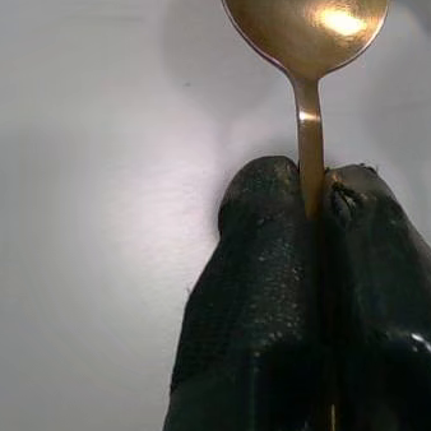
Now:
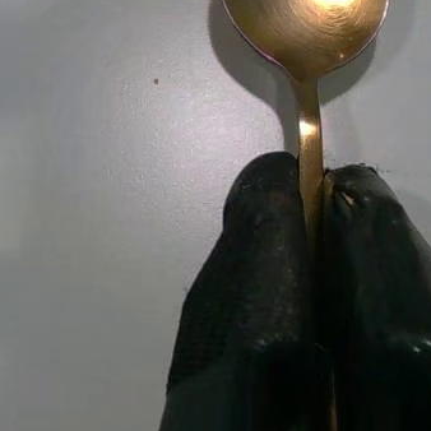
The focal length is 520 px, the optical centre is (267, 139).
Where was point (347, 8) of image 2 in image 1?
moved
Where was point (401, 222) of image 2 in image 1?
on the gripper
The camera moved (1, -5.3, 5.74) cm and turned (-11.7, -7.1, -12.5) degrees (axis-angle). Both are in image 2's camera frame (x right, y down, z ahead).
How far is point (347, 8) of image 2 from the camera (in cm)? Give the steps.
In image 1: it moved, so can't triangulate
Estimated depth ~ 11.4 cm
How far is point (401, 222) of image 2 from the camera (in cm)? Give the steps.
In image 1: it moves with the camera, so can't triangulate
Estimated depth ~ 7.4 cm
